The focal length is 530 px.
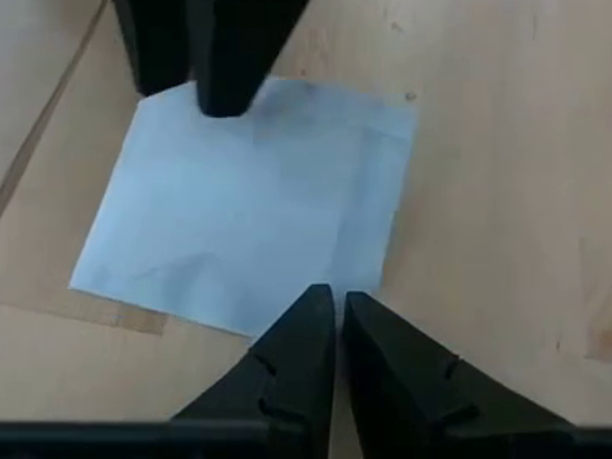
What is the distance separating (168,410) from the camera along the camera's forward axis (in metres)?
0.103

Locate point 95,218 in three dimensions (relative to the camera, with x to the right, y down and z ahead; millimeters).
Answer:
(-48, -3, 119)

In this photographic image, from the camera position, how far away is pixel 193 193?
0.123 metres

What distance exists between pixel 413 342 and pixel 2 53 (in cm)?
13.0

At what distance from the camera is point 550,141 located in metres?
0.138

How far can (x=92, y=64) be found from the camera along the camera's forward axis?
13.8 centimetres

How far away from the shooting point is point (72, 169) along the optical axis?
0.124 meters

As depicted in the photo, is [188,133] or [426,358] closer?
[426,358]

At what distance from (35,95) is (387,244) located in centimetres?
9.7

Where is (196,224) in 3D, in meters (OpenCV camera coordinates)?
(-0.025, -0.001, 0.120)

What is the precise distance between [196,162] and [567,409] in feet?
0.316

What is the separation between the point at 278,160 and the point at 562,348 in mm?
75

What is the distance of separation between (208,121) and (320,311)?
6.1 cm

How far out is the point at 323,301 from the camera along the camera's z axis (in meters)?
0.100

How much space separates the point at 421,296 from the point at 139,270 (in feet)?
0.204

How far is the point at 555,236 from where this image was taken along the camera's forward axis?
0.414ft

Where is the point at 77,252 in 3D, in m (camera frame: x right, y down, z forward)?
(-0.051, 0.005, 0.115)

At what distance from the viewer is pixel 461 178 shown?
5.16 inches

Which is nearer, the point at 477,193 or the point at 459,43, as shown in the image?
the point at 477,193

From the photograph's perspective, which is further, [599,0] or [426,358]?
[599,0]

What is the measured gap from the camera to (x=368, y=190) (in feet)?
0.404

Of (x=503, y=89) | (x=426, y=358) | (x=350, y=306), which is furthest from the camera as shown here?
(x=503, y=89)

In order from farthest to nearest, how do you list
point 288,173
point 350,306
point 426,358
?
1. point 288,173
2. point 350,306
3. point 426,358
